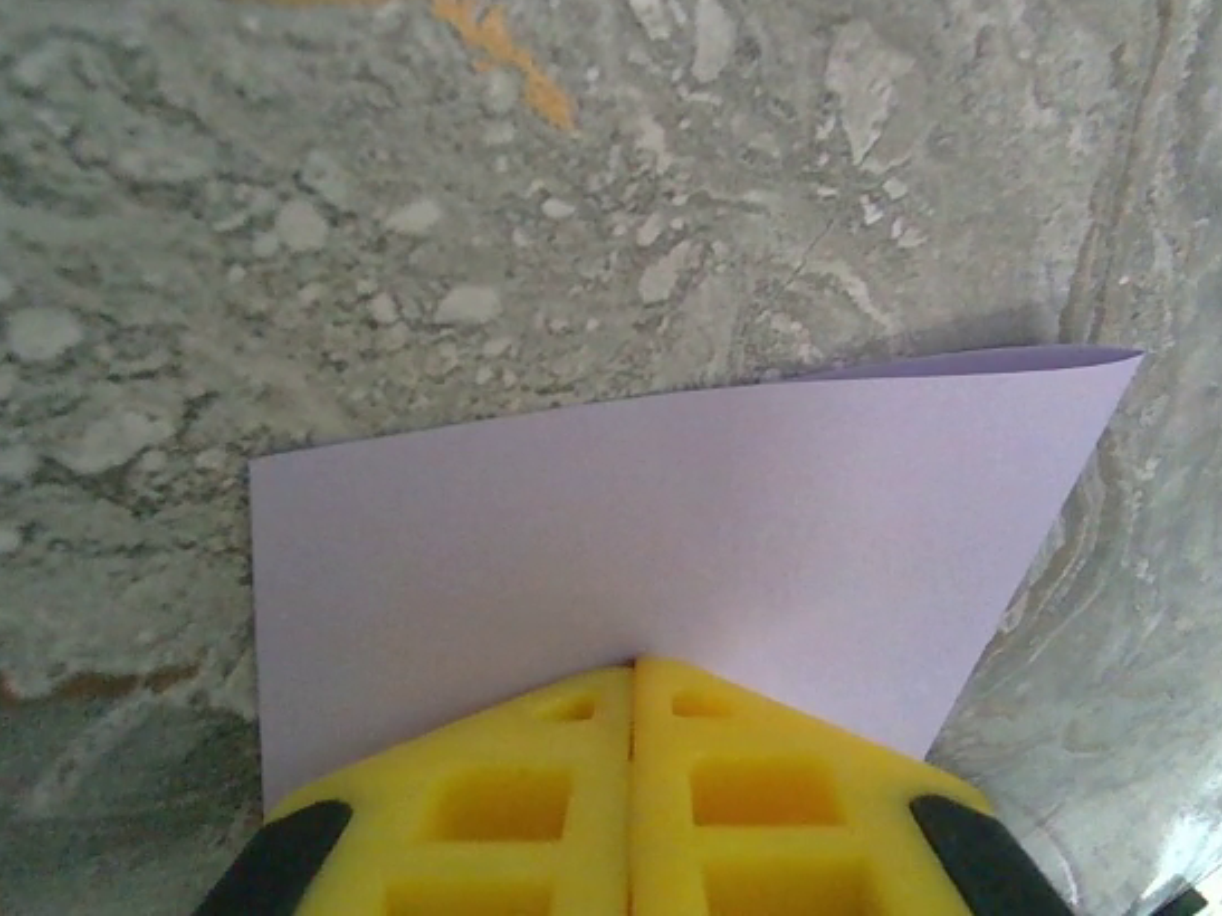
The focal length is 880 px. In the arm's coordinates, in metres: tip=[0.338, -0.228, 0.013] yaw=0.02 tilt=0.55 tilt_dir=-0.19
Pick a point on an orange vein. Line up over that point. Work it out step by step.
Orange vein: pixel (456, 1)
Going straight down, the gripper lands at: (621, 706)
Gap right in the image: about -0.012 m
Gap up in the image: about 0.071 m
Image right, in the arm's axes = (cos(yaw), sin(yaw)) = (cos(0.02), sin(0.02)) = (1.000, 0.020)
Image up, in the arm's axes = (-sin(yaw), cos(yaw)) = (-0.020, 1.000)
Move = gap right * image right + gap up * image up = -0.012 * (1.000, 0.020) + 0.071 * (-0.020, 1.000) = (-0.013, 0.071) m
Target = tip + move = (0.338, -0.228) + (-0.013, 0.071) = (0.325, -0.157) m
Distance to move = sqrt((-0.013)^2 + 0.071^2) = 0.072 m
Lined up before the move (within 0.02 m)? 0.072 >= 0.02, so no
